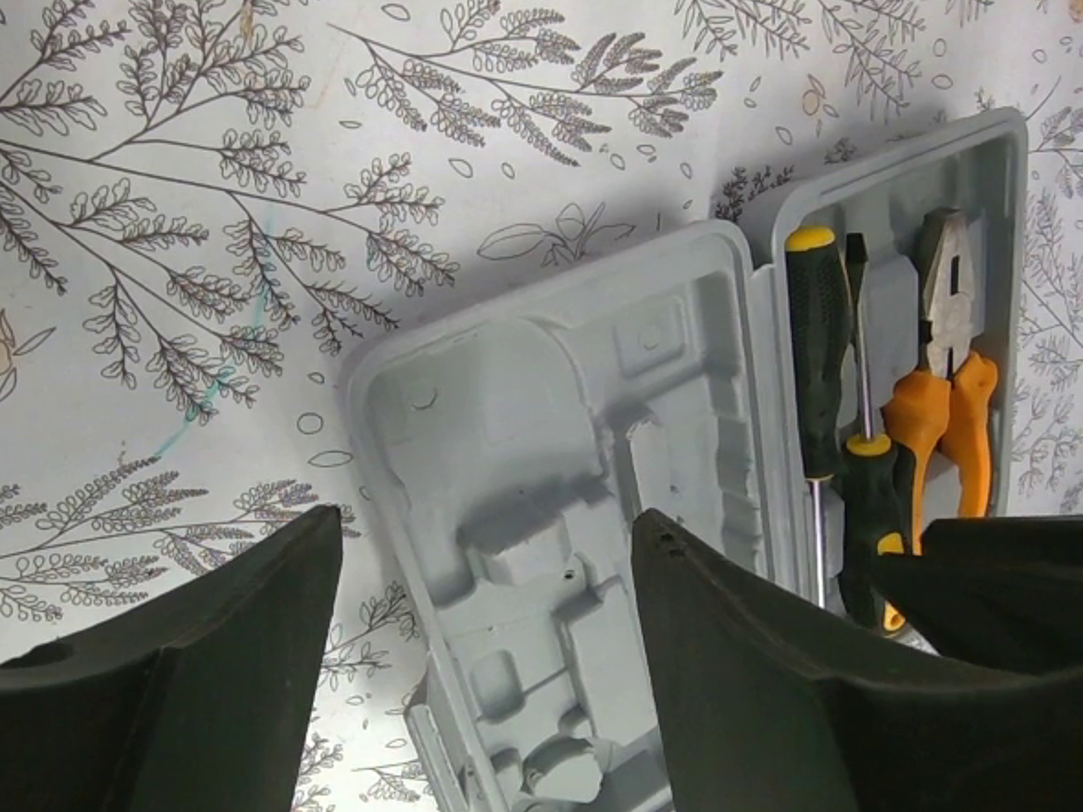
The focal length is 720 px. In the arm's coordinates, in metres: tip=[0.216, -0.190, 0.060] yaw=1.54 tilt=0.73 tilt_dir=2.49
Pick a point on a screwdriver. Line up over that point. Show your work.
Screwdriver: at (820, 290)
Spot straight below the gripper: (403, 454)
Error right in the picture ≈ 0.119 m
Error up in the picture ≈ 0.041 m
Picture right, in the arm's axes = (cos(yaw), sin(yaw)) = (cos(1.54), sin(1.54)) = (0.031, 1.000)
Picture up, in the arm's axes = (-sin(yaw), cos(yaw)) = (-1.000, 0.031)
Move = error right · picture right + error up · picture up = 0.119 · (0.031, 1.000) + 0.041 · (-1.000, 0.031) = (-0.037, 0.120) m
Goal = tip + move = (0.216, -0.190) + (-0.037, 0.120) = (0.179, -0.070) m
Length of the move = √((-0.037)² + 0.120²) = 0.126 m
Lined up before the move (within 0.02 m)? 0.126 ≥ 0.02, so no
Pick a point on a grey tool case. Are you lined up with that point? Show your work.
Grey tool case: at (620, 387)
Spot straight below the gripper: (403, 454)
Error right in the picture ≈ 0.065 m
Error up in the picture ≈ 0.013 m
Picture right, in the arm's axes = (cos(yaw), sin(yaw)) = (cos(1.54), sin(1.54)) = (0.031, 1.000)
Picture up, in the arm's axes = (-sin(yaw), cos(yaw)) = (-1.000, 0.031)
Move = error right · picture right + error up · picture up = 0.065 · (0.031, 1.000) + 0.013 · (-1.000, 0.031) = (-0.011, 0.065) m
Goal = tip + move = (0.216, -0.190) + (-0.011, 0.065) = (0.205, -0.125) m
Length of the move = √((-0.011)² + 0.065²) = 0.066 m
Lined up (within 0.02 m)? 0.066 ≥ 0.02, so no
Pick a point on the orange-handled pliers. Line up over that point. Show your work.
Orange-handled pliers: at (939, 409)
Spot straight below the gripper: (403, 454)
Error right in the picture ≈ 0.192 m
Error up in the picture ≈ -0.005 m, ignoring height (the point only appears above the landing spot because of the viewpoint)
Picture right, in the arm's axes = (cos(yaw), sin(yaw)) = (cos(1.54), sin(1.54)) = (0.031, 1.000)
Picture up, in the arm's axes = (-sin(yaw), cos(yaw)) = (-1.000, 0.031)
Move = error right · picture right + error up · picture up = 0.192 · (0.031, 1.000) + (-0.005) · (-1.000, 0.031) = (0.011, 0.192) m
Goal = tip + move = (0.216, -0.190) + (0.011, 0.192) = (0.227, 0.002) m
Length of the move = √(0.011² + 0.192²) = 0.192 m
Lined up before the move (within 0.02 m)? 0.192 ≥ 0.02, so no
